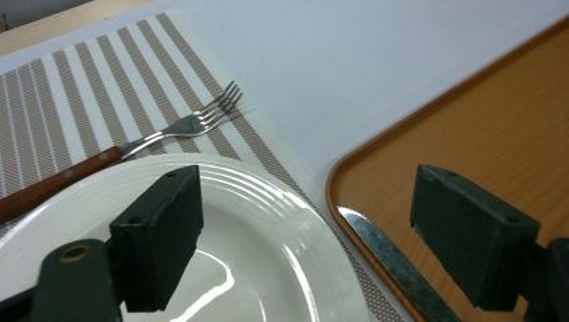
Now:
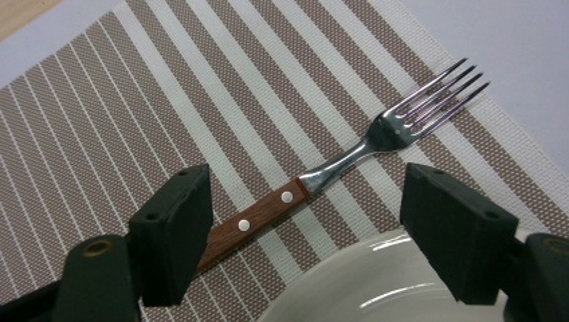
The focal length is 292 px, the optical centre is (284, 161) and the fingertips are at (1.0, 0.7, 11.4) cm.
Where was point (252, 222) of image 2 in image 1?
[76, 171]
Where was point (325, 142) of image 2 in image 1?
[145, 127]
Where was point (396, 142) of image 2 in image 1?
[193, 130]
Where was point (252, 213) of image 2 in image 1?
[80, 166]
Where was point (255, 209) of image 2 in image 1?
[82, 164]
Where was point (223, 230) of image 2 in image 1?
[53, 175]
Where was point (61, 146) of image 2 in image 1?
out of view
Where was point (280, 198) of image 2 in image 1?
[100, 155]
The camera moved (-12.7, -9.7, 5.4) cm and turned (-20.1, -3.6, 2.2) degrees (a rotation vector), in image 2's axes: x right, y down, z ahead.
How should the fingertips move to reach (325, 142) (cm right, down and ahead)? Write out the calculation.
Match in image 1: (145, 127)
Lens distortion: small
Without the rotation = (145, 127) rotated by (20.1, 3.6, -2.2) degrees = (150, 22)
Shift in x = 150 - 325 = -175 px
Pixels from centre = 150 - 284 = -134 px
Depth = (focal length * move right - pixels from centre * move ahead) / shift = (292 * (-12.7) - (-134) * 5.4) / (-175) = (-3708.4 - (-723.6)) / (-175) = -2984.8 / (-175) = 17.1 cm
Right of the camera = (x - centre x) * depth / focal length = (325 - 284) * 17.1 / 292 = 2.4 cm
Down from the camera = (y - centre y) * depth / focal length = (142 - 161) * 17.1 / 292 = -1.1 cm
Offset = (right, down, depth) - fingertips = (2.4, -1.1, 17.1) - (1.0, 0.7, 11.4) = (1.4, -1.8, 5.7) cm
Would the fingertips close on that exact spot? no
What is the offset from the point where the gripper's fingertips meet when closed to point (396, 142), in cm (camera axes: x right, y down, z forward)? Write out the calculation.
Match in image 1: (193, 130)
Lens distortion: small
Without the rotation = (193, 130) rotated by (20.1, 3.6, -2.2) degrees = (201, 23)
Shift in x = 201 - 396 = -195 px
Pixels from centre = 201 - 284 = -83 px
Depth = (focal length * move right - pixels from centre * move ahead) / shift = (292 * (-12.7) - (-83) * 5.4) / (-195) = (-3708.4 - (-448.2)) / (-195) = -3260.2 / (-195) = 16.7 cm
Right of the camera = (x - centre x) * depth / focal length = (396 - 284) * 16.7 / 292 = 6.4 cm
Down from the camera = (y - centre y) * depth / focal length = (142 - 161) * 16.7 / 292 = -1.1 cm
Offset = (right, down, depth) - fingertips = (6.4, -1.1, 16.7) - (1.0, 0.7, 11.4) = (5.4, -1.8, 5.3) cm
Would the fingertips close on that exact spot? no
